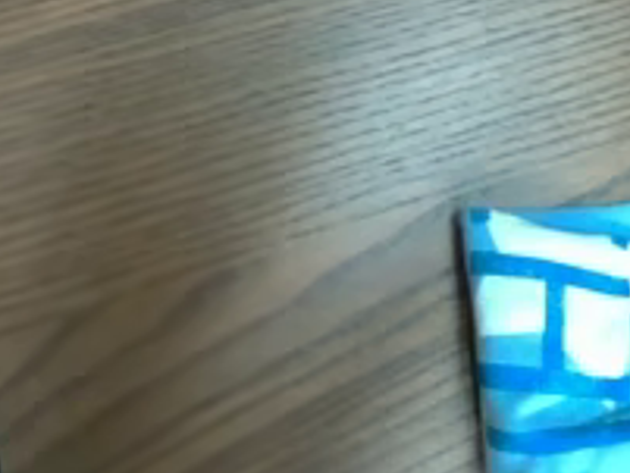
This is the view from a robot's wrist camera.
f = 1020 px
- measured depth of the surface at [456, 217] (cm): 35.3
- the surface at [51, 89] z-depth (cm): 35.3
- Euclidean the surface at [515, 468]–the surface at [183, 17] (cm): 18.3
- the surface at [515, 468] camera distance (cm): 31.5
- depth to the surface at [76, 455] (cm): 35.8
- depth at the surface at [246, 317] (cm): 35.5
